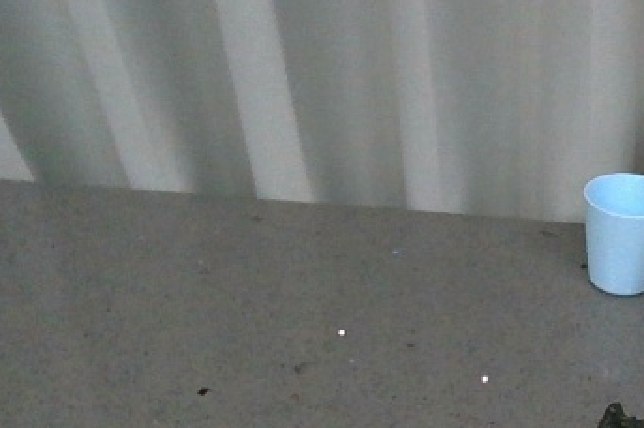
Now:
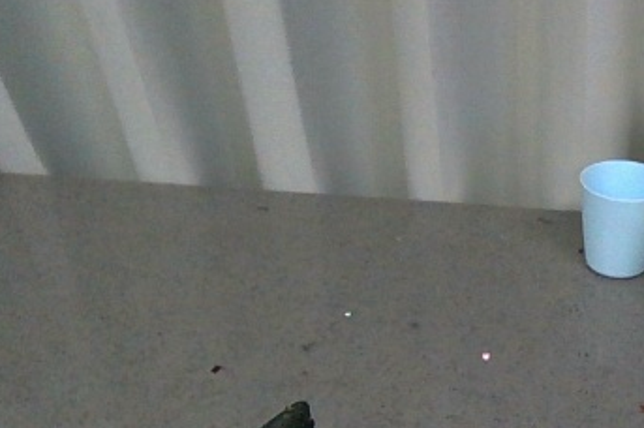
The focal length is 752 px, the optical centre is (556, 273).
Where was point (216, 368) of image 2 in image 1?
[203, 390]
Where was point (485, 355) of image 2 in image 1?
[484, 378]
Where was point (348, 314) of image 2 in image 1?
[342, 332]
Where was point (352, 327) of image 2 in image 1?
[346, 347]
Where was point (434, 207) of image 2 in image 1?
[433, 218]
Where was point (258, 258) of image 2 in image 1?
[249, 271]
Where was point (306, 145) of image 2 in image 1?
[301, 153]
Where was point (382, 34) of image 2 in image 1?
[379, 40]
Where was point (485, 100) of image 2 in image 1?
[486, 108]
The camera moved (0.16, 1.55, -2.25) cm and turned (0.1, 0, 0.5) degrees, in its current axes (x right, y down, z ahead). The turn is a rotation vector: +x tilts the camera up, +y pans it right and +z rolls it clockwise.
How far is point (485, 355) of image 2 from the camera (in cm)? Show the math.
In image 1: (484, 378)
Lens distortion: small
With the camera's turn undone = (484, 378) rotated by (-0.1, 0, -0.5) degrees = (485, 380)
Shift in y = 380 - 355 = 25 px
Pixels from centre = 380 - 273 = 107 px
Depth = (focal length × move down - pixels from centre × move ahead) / shift = (752 × 1.55 - 107 × (-2.25)) / 25 = (1165.6 - (-240.75)) / 25 = 1406.35 / 25 = 56.3 cm
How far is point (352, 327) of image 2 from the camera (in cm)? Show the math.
In image 1: (346, 347)
Lens distortion: small
With the camera's turn undone = (346, 347) rotated by (-0.1, 0, -0.5) degrees = (347, 350)
Shift in y = 350 - 327 = 23 px
Pixels from centre = 350 - 273 = 77 px
Depth = (focal length × move down - pixels from centre × move ahead) / shift = (752 × 1.55 - 77 × (-2.25)) / 23 = (1165.6 - (-173.25)) / 23 = 1338.85 / 23 = 58.2 cm
